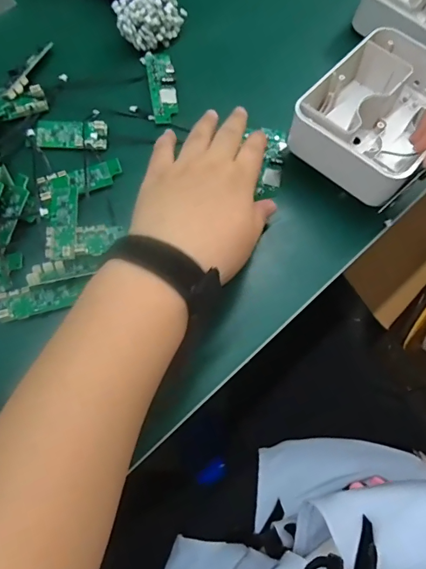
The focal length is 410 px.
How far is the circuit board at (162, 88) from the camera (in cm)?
37.3
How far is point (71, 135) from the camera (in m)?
0.349
